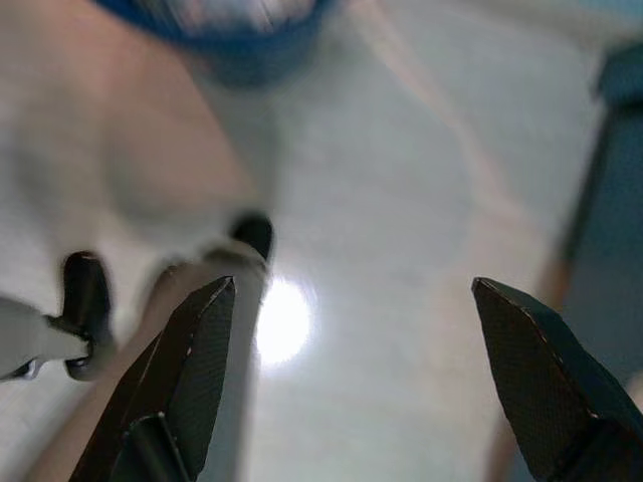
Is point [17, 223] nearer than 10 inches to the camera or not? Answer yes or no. no
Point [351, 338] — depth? 24.9 inches
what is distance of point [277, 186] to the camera 23.4 inches
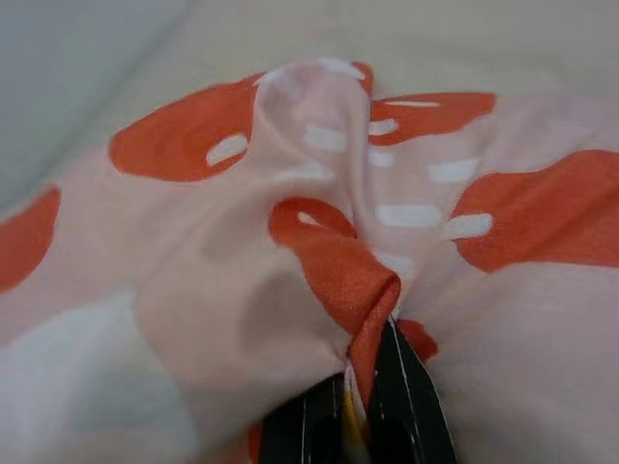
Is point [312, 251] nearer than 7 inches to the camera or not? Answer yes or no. yes
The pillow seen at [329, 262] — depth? 3.1 inches
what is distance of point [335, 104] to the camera 5.2 inches
